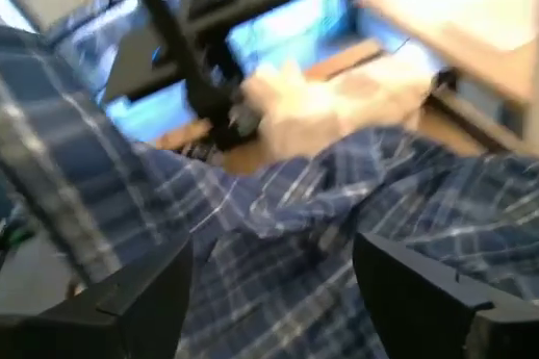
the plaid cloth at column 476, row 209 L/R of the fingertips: right
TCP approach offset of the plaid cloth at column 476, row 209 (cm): 23.8
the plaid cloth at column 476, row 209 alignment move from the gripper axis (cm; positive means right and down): (24.2, 9.4)
